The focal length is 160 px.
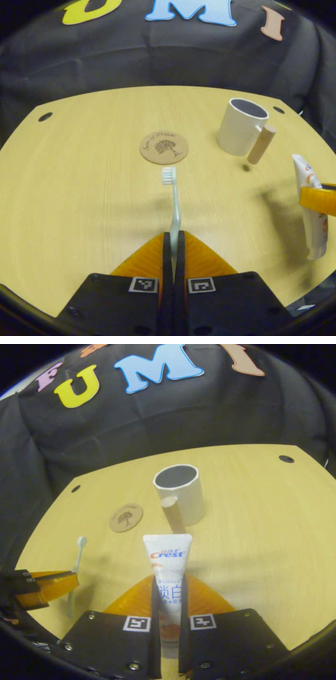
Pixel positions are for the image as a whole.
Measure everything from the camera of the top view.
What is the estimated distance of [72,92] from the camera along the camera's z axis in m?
0.588

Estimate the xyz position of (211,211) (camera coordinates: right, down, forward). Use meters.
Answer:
(0.070, 0.080, 0.236)

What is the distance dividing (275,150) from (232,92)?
0.421m

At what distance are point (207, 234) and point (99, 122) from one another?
1.296ft

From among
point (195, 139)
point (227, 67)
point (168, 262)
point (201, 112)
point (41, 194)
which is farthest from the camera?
point (227, 67)

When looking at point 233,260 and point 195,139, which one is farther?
point 195,139

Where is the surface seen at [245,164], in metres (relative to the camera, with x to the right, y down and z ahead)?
(0.164, -0.009, 0.305)

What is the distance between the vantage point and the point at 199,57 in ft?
1.757

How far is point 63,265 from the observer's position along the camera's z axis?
15.5cm

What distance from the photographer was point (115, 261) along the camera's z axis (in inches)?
6.98

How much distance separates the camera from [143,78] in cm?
60.9

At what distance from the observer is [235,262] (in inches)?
7.03

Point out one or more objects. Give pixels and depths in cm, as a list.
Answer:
- bench (65, 196): 23.8 cm

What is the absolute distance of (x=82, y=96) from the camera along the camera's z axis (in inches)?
20.52

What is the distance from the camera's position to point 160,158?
304 mm

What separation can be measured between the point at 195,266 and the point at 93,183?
23.8cm

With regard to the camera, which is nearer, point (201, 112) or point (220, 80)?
point (201, 112)

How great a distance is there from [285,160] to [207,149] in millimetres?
208
